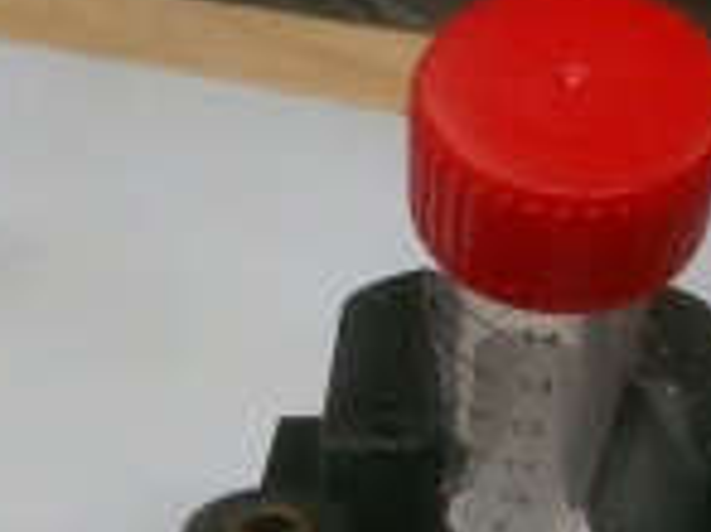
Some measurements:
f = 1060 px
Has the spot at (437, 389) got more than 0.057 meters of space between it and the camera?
yes
